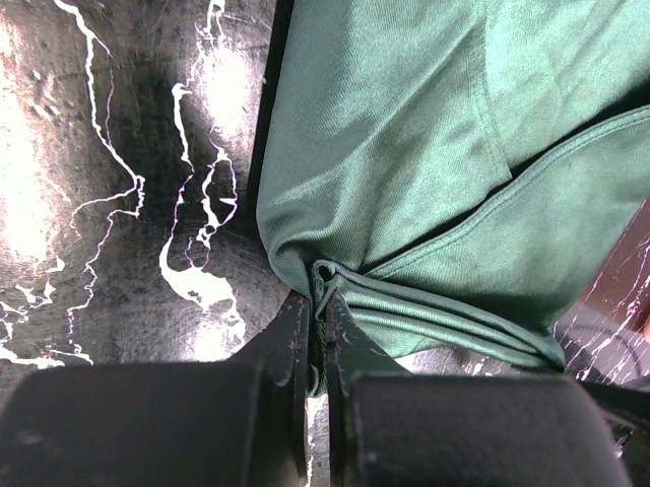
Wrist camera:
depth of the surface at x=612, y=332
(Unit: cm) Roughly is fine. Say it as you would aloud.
Thirty-four centimetres.
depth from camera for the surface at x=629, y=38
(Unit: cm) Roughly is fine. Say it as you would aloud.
Seventeen centimetres.
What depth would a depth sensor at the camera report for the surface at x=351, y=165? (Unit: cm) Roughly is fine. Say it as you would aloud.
Fourteen centimetres.
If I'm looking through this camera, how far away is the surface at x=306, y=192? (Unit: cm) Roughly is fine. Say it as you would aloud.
Fourteen centimetres.
